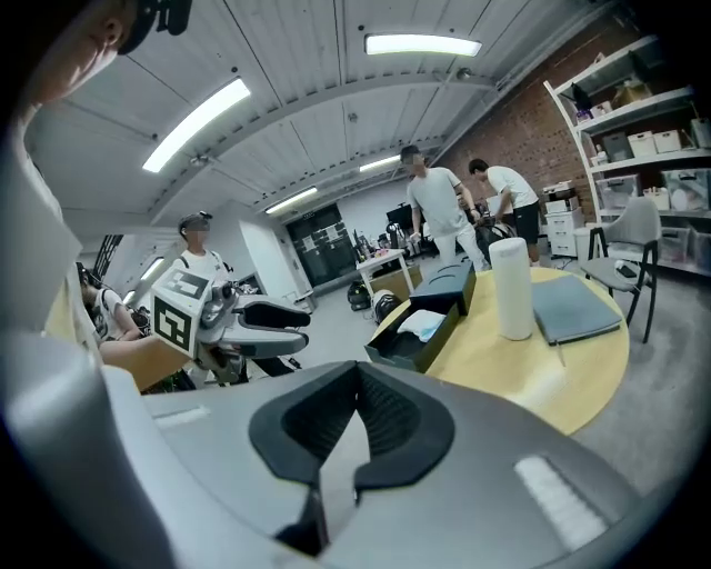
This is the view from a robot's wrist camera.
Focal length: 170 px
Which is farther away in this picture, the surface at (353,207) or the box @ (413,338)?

the surface at (353,207)

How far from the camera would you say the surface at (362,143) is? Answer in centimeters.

280.4 centimeters

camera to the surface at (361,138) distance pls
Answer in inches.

102.7 inches

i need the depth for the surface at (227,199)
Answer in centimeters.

264.4 centimeters

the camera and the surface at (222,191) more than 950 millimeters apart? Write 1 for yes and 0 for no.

1

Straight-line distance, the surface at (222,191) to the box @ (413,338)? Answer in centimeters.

369.3 centimeters

